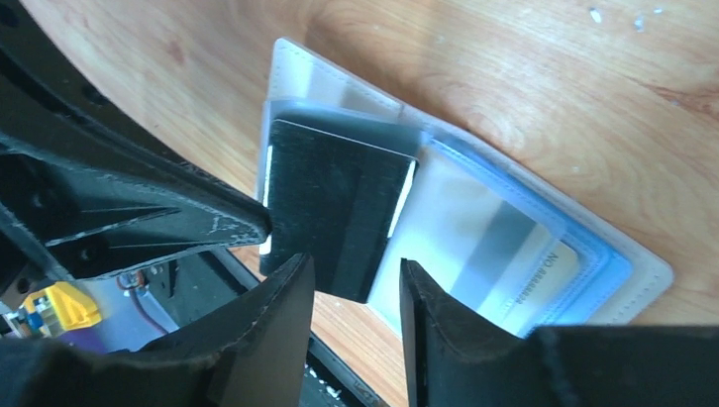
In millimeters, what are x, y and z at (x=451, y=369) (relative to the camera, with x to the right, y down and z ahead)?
(13, 23, 57)

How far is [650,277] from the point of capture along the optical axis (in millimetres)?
123

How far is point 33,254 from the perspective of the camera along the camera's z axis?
0.16 meters

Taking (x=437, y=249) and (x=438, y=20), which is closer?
(x=438, y=20)

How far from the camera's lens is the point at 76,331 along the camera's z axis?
2.254 feet

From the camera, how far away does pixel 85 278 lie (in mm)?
173

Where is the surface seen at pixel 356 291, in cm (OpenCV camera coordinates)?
(-0.1, 4.0, 19.2)

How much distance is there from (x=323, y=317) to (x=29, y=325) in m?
0.70

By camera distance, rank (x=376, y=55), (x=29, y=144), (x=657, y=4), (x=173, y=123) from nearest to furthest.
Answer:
(x=657, y=4) → (x=29, y=144) → (x=376, y=55) → (x=173, y=123)

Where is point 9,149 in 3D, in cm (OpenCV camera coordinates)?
(-11.3, -1.8, 14.0)

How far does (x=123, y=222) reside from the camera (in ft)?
0.54

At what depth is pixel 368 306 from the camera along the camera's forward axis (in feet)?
0.71

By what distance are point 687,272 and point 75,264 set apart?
8.40 inches

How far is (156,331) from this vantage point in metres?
0.48

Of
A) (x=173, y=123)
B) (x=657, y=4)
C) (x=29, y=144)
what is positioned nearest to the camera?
(x=657, y=4)

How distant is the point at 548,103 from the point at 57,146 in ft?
0.51

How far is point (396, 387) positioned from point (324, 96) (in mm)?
154

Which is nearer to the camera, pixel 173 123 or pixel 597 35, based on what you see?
pixel 597 35

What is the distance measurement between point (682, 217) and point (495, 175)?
0.175 feet

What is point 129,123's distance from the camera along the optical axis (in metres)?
0.16

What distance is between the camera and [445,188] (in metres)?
0.15
